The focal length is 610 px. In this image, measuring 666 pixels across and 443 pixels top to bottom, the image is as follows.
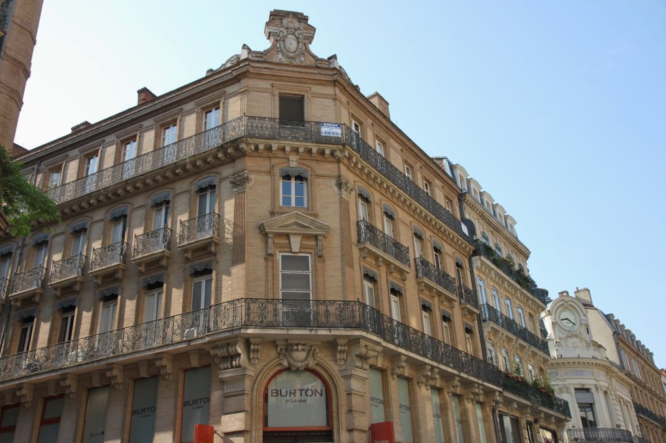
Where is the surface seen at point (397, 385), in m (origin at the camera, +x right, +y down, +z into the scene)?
(2.07, 5.31, 19.72)

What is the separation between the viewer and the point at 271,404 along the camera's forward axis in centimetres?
1702

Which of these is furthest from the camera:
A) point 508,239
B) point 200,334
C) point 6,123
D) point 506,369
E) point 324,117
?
point 508,239

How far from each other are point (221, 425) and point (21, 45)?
11187 mm

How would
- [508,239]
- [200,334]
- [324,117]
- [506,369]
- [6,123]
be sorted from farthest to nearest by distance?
[508,239]
[506,369]
[324,117]
[200,334]
[6,123]

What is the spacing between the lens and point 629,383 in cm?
4618

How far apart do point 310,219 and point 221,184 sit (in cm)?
337

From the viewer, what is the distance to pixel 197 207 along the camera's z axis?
20.6 meters

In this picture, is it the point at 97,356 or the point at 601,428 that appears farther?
the point at 601,428

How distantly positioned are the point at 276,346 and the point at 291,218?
415cm

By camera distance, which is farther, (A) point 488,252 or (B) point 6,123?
(A) point 488,252

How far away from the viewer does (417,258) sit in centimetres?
2405

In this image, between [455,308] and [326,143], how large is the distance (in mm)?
9536

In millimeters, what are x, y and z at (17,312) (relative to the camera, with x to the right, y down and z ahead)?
(-11789, 3398, 22821)

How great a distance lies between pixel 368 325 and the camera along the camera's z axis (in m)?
18.3

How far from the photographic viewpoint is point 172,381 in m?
18.2

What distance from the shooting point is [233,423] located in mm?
16333

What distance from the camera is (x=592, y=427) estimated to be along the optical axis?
1476 inches

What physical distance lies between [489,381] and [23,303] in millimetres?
18324

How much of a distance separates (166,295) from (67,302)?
15.4ft

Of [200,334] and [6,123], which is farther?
[200,334]

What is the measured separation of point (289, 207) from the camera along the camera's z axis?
1981cm

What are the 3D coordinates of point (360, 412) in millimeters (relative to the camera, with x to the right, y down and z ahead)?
(780, 5424, 17331)
